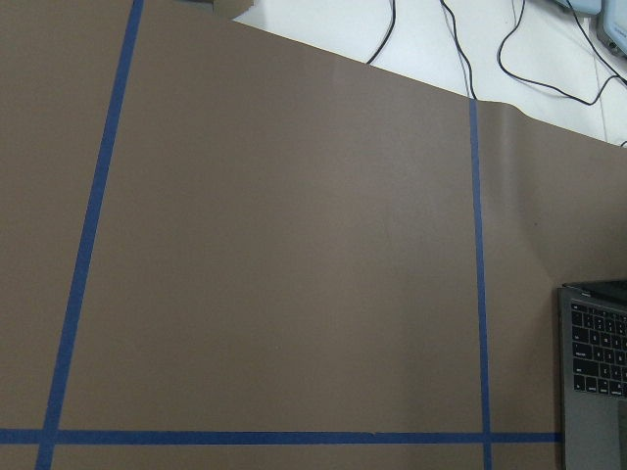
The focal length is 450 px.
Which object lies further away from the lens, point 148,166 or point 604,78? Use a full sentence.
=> Ranking point 148,166 and point 604,78 by depth, the farther comes out as point 604,78.
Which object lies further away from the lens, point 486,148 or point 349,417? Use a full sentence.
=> Ranking point 486,148 and point 349,417 by depth, the farther comes out as point 486,148.
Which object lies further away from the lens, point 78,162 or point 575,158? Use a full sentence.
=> Ranking point 78,162 and point 575,158 by depth, the farther comes out as point 575,158.
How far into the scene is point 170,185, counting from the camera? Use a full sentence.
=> In camera coordinates, point 170,185 has a depth of 16.1 inches.
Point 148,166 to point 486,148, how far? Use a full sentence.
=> A string stretched from point 148,166 to point 486,148 would measure 15.7 inches.
